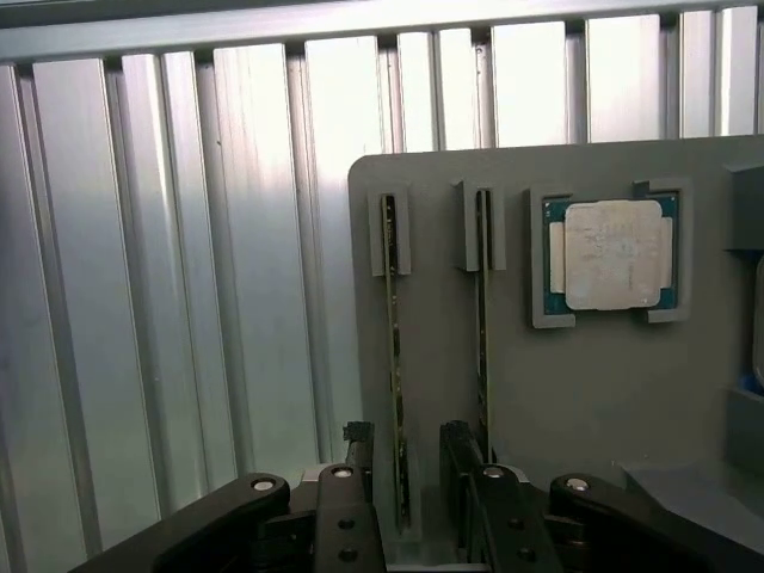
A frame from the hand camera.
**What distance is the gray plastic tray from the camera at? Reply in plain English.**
The depth of the gray plastic tray is 20.7 cm.

